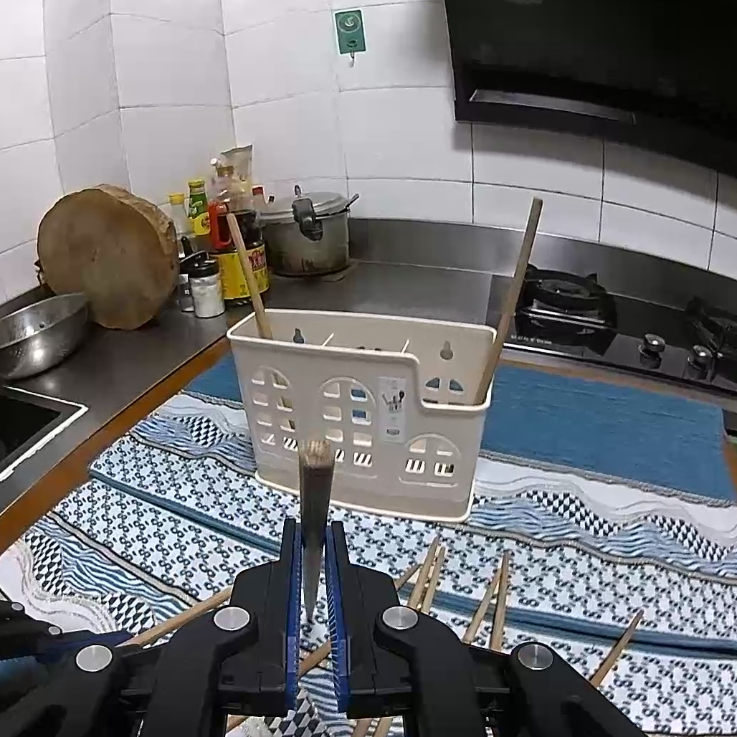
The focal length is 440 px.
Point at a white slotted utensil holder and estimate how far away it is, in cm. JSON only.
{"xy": [386, 386], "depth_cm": 28.8}
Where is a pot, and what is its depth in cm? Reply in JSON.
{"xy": [306, 228], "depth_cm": 81.3}
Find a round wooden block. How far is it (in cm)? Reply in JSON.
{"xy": [107, 244], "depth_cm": 73.7}
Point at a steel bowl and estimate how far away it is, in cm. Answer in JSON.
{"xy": [27, 341], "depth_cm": 66.1}
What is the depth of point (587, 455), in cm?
37.4
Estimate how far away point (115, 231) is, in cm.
71.4
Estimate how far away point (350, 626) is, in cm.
8.0
